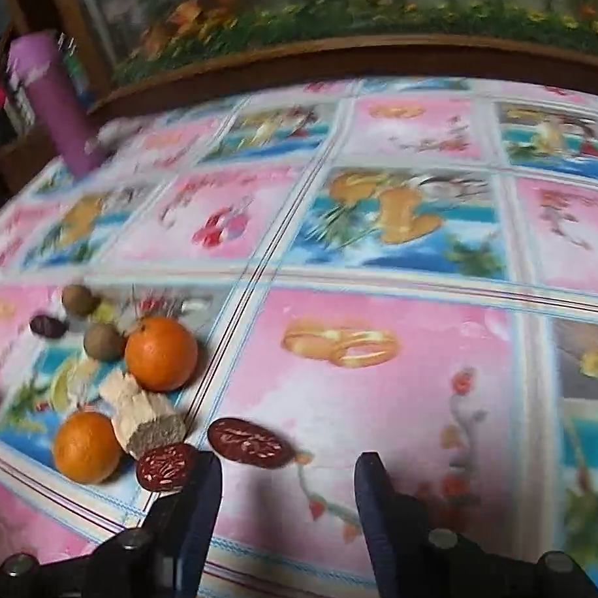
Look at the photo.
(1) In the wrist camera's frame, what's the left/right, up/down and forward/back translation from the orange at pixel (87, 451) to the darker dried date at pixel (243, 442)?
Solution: right: 0.064 metres / up: 0.006 metres / forward: 0.001 metres
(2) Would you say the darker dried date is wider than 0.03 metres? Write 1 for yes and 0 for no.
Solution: 0
